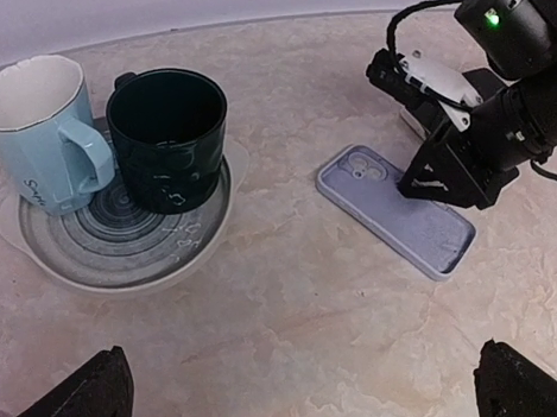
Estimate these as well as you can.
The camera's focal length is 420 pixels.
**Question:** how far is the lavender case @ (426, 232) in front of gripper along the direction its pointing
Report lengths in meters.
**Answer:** 0.239 m

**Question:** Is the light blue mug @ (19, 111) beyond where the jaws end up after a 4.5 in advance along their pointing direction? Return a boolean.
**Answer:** True

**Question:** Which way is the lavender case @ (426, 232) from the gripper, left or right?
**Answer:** Right

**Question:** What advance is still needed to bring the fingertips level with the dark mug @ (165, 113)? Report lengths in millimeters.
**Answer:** 262 mm

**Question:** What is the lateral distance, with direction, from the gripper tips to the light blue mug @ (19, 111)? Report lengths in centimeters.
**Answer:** Left 20.8 cm

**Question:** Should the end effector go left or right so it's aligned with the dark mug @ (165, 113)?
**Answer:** Left

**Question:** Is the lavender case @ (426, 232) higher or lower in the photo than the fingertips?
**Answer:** Higher

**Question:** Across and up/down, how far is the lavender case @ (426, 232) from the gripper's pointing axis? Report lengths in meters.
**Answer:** Right 0.117 m and down 0.125 m

